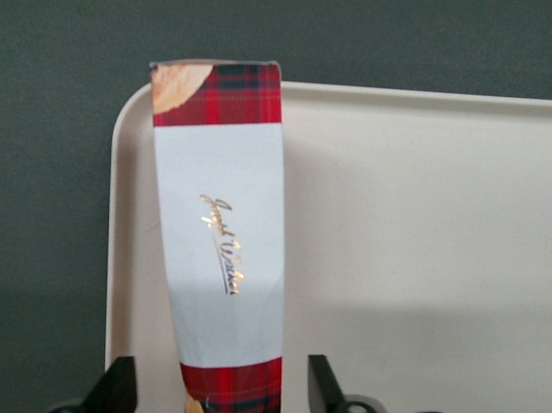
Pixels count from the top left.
From the jaws, how far left or right is the box at 220,247?

right: 0.4 centimetres

